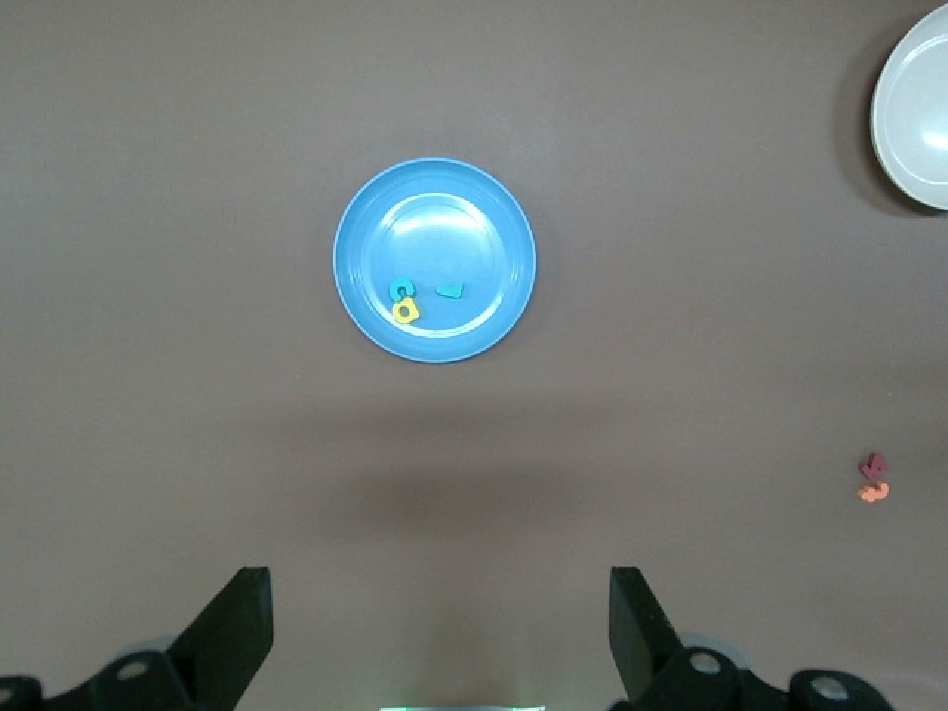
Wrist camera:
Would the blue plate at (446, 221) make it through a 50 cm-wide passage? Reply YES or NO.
YES
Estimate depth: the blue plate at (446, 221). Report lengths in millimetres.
about 574 mm
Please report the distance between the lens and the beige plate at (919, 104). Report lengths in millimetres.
about 562 mm
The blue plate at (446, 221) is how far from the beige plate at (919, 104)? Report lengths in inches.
about 18.9 in
